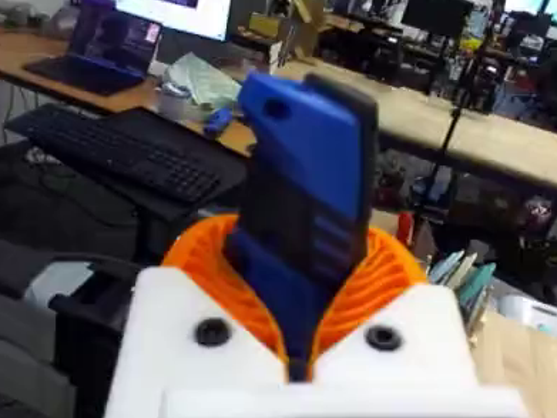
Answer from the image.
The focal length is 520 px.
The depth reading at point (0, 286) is 0.36m.
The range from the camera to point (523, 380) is 0.74m.
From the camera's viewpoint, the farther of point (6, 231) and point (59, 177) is point (59, 177).
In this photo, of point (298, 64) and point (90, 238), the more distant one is point (298, 64).
